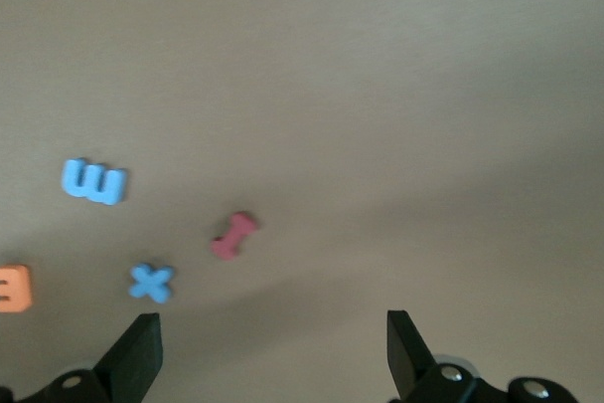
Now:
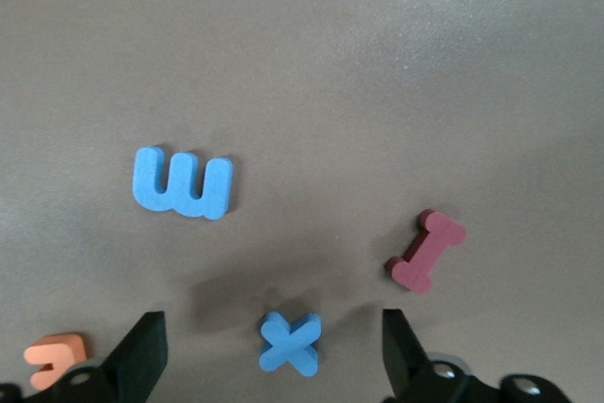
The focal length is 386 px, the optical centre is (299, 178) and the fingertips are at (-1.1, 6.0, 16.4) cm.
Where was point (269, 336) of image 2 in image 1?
[138, 276]
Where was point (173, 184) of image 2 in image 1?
[86, 182]
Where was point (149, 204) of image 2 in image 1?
[71, 192]
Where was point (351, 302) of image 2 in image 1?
[189, 262]
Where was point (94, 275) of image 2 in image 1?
[37, 230]
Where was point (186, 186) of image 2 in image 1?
[94, 184]
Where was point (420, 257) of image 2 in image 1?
[226, 239]
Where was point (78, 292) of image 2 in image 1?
[27, 240]
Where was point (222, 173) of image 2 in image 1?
[115, 179]
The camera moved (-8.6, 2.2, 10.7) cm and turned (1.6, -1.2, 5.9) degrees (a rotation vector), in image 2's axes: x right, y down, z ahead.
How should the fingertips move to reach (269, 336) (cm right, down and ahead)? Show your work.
Same point in image 1: (138, 276)
Lens distortion: small
With the camera's turn undone = (138, 276) rotated by (-1.6, 1.2, -5.9) degrees = (158, 302)
Parallax in x = 158 - 269 = -111 px
Pixels from centre = 158 - 299 = -141 px
Depth = (focal length * move right - pixels from centre * move ahead) / parallax = (386 * (-8.6) - (-141) * 10.7) / (-111) = (-3319.6 - (-1508.7)) / (-111) = -1810.9 / (-111) = 16.3 cm
Right of the camera = (x - centre x) * depth / focal length = (269 - 299) * 16.3 / 386 = -1.3 cm
Down from the camera = (y - centre y) * depth / focal length = (336 - 178) * 16.3 / 386 = 6.7 cm
Offset = (right, down, depth) - fingertips = (-1.3, 6.7, 16.3) - (-1.1, 6.0, 16.4) = (-0.2, 0.7, -0.1) cm
Between the fingers? yes
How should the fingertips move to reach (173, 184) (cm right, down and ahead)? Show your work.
Same point in image 1: (86, 182)
Lens distortion: small
With the camera's turn undone = (86, 182) rotated by (-1.6, 1.2, -5.9) degrees = (98, 214)
Parallax in x = 98 - 173 = -75 px
Pixels from centre = 98 - 299 = -201 px
Depth = (focal length * move right - pixels from centre * move ahead) / parallax = (386 * (-8.6) - (-201) * 10.7) / (-75) = (-3319.6 - (-2150.7)) / (-75) = -1168.9 / (-75) = 15.6 cm
Right of the camera = (x - centre x) * depth / focal length = (173 - 299) * 15.6 / 386 = -5.1 cm
Down from the camera = (y - centre y) * depth / focal length = (184 - 178) * 15.6 / 386 = 0.2 cm
Offset = (right, down, depth) - fingertips = (-5.1, 0.2, 15.6) - (-1.1, 6.0, 16.4) = (-4.0, -5.8, -0.8) cm
Between the fingers? no
